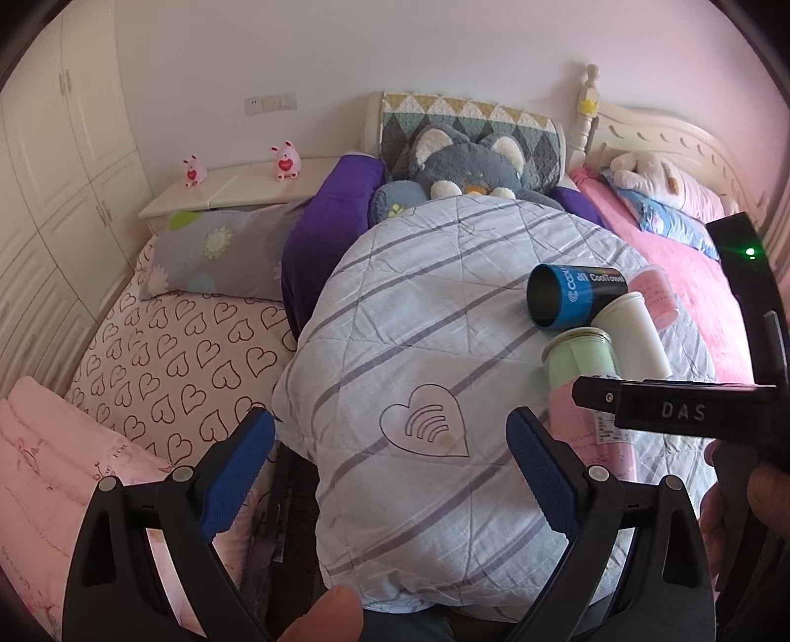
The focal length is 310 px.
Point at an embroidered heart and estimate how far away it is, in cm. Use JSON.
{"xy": [427, 427], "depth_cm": 22.1}
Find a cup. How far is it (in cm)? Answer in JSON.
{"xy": [637, 331], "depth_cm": 22.0}
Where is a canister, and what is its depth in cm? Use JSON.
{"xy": [583, 361], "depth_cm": 19.4}
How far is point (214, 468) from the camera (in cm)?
7.1
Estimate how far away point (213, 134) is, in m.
1.09
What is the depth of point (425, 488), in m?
0.19
